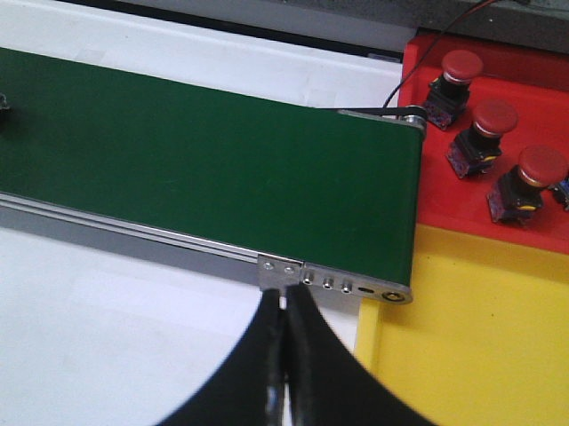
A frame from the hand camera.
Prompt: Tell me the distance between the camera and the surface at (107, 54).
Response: 530 millimetres

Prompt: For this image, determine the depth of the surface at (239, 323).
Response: 362 millimetres

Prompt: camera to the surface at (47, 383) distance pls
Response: 335 millimetres

